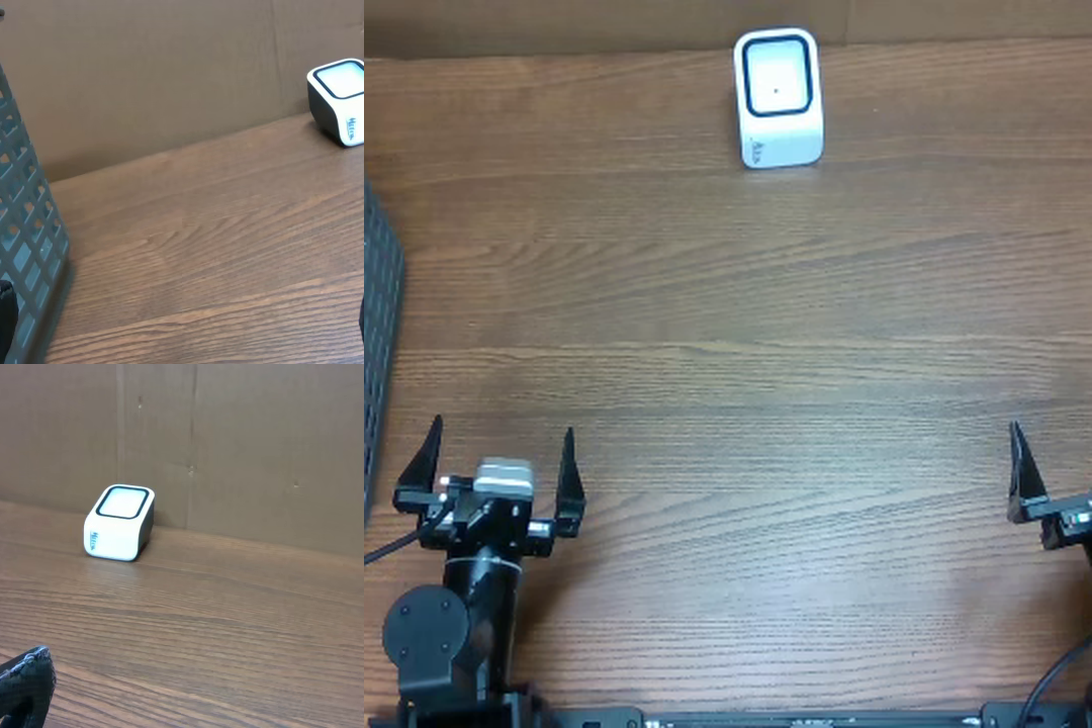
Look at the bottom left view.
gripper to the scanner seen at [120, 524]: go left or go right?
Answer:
For the scanner seen at [120, 524], it's left.
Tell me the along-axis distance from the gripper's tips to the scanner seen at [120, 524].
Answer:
39.9 centimeters along the approach axis.
